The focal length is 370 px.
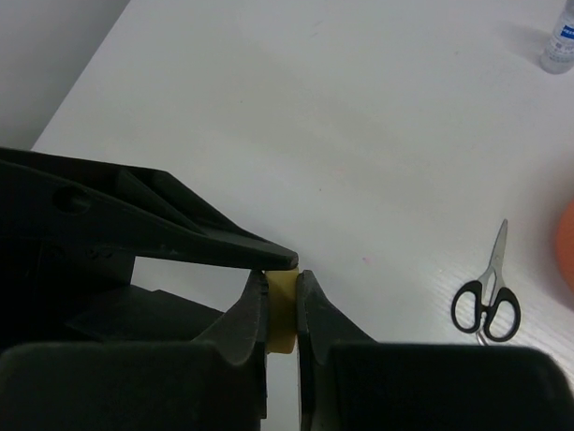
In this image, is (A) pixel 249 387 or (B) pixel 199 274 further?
(B) pixel 199 274

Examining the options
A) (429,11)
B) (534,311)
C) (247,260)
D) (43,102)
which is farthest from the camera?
(43,102)

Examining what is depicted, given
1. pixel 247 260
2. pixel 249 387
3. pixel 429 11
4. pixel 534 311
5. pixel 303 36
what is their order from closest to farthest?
pixel 249 387 < pixel 247 260 < pixel 534 311 < pixel 429 11 < pixel 303 36

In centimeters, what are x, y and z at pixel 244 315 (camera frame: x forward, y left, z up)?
(9.6, 1.1, -2.6)

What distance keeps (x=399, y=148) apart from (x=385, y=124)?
0.114 feet

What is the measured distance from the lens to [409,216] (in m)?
0.39

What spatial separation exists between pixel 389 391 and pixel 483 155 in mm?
405

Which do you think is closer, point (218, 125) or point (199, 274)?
point (199, 274)

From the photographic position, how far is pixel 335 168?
1.422 feet

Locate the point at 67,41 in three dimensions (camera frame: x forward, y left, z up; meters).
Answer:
(0.676, 0.403, 0.320)

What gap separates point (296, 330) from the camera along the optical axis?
0.379ft

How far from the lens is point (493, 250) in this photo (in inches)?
13.98

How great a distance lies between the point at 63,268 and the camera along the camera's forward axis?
139mm

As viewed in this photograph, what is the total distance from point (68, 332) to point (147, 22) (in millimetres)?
619

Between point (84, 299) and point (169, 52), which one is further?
point (169, 52)

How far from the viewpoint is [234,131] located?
49.5 cm

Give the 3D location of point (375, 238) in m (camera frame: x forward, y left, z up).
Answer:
(0.400, -0.096, -0.025)

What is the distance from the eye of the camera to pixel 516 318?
33.7cm

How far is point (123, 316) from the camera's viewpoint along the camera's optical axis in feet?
0.45

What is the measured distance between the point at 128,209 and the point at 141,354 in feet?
0.30

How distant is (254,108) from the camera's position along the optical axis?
49.2cm

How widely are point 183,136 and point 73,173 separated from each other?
41.3 centimetres

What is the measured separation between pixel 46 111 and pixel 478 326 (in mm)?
810
